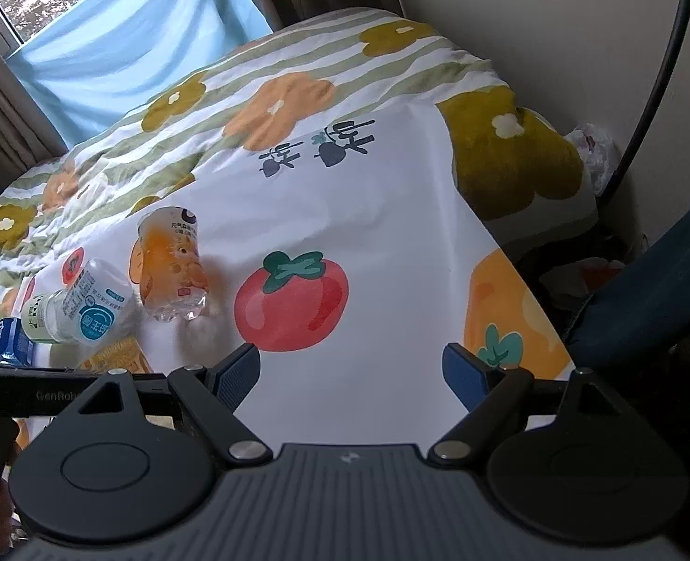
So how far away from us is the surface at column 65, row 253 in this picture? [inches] 30.4 inches or so.
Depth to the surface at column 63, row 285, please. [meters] Maybe 0.382 meters.
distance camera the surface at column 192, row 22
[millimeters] About 1056 millimeters.
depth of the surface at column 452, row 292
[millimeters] About 230 millimeters.
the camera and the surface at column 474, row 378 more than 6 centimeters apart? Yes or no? Yes
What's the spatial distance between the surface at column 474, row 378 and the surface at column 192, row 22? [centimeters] I get 161.1 centimeters.
